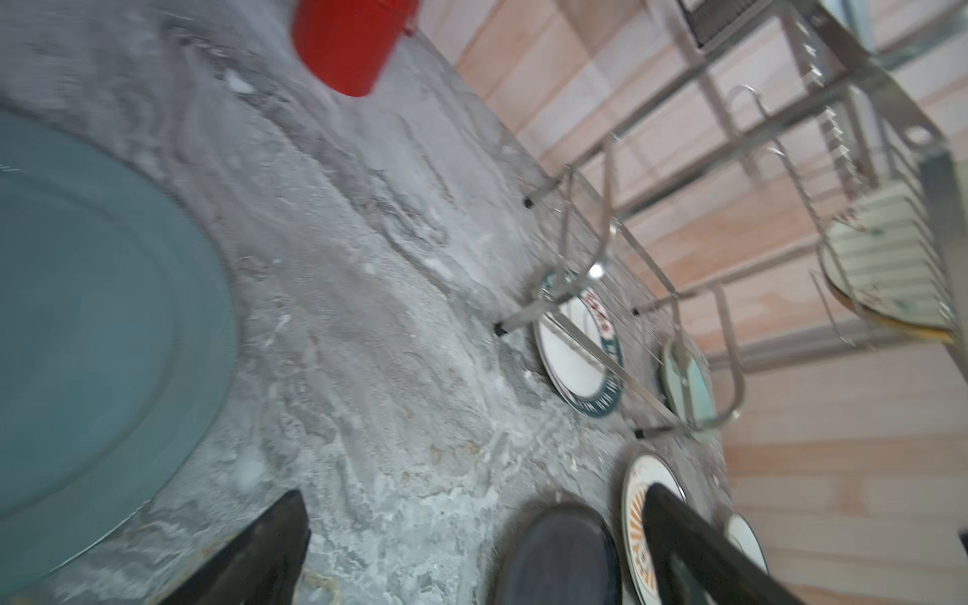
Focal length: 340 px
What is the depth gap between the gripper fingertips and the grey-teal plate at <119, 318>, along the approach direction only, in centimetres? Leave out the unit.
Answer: 11.7
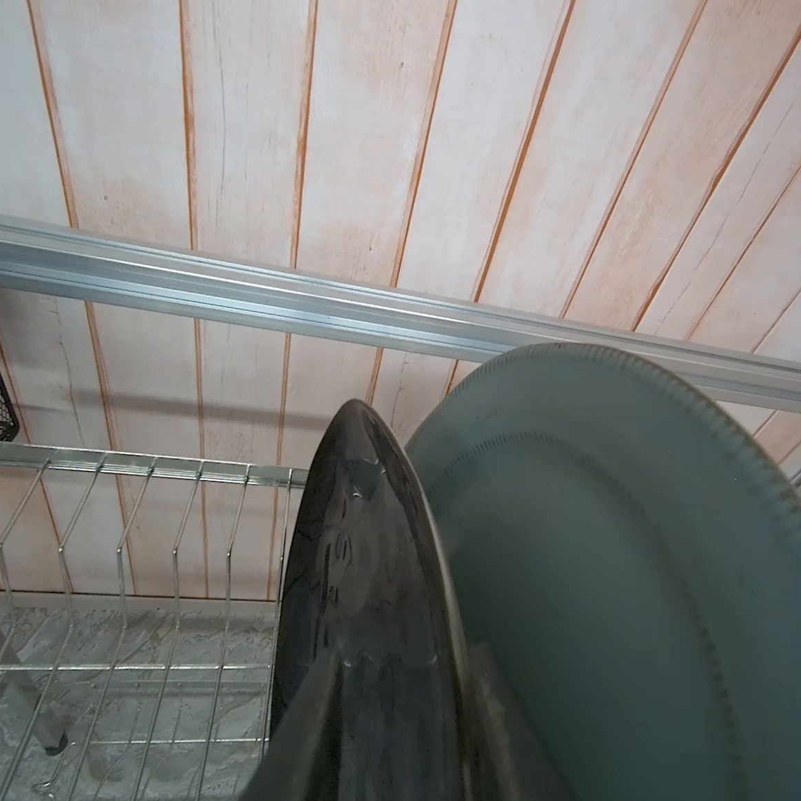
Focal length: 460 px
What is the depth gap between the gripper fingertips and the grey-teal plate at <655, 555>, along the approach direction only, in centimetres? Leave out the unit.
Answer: 1.9
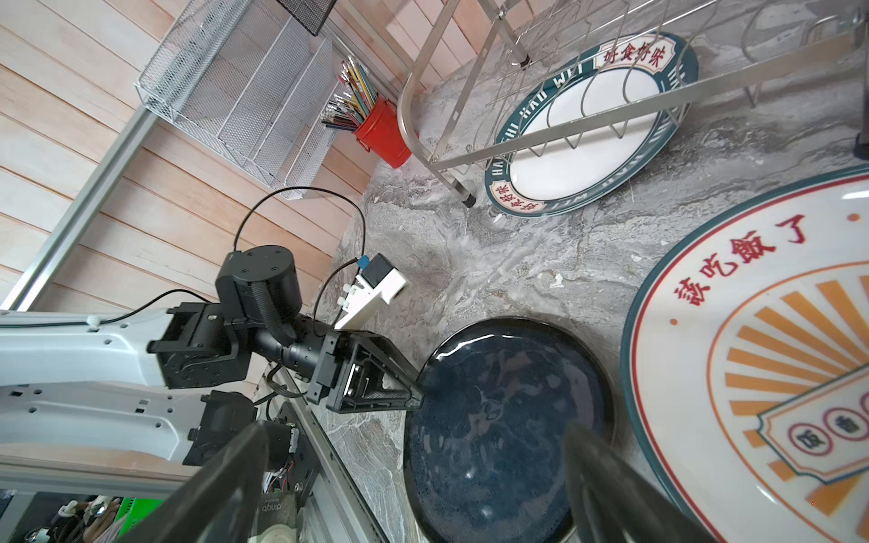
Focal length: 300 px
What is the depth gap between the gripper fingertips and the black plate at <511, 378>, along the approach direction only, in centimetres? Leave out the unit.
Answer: 12.0
